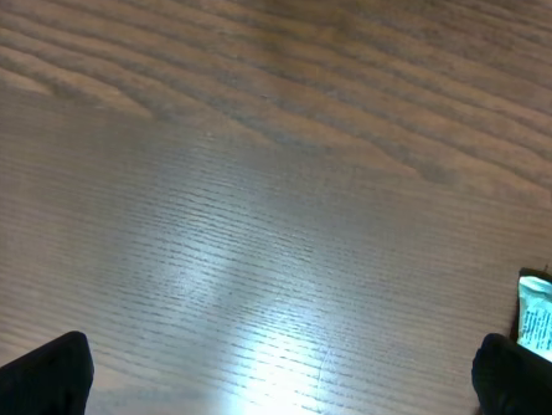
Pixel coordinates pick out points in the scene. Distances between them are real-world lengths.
Between pixel (76,126) and pixel (280,300), the distance is 6 inches.
The vector from pixel (509,214) to pixel (155,321) has a length of 9 inches.
The range from the camera to pixel (155,321) is 11 inches.
In this image, the depth of pixel (261,114) is roughly 9 inches.
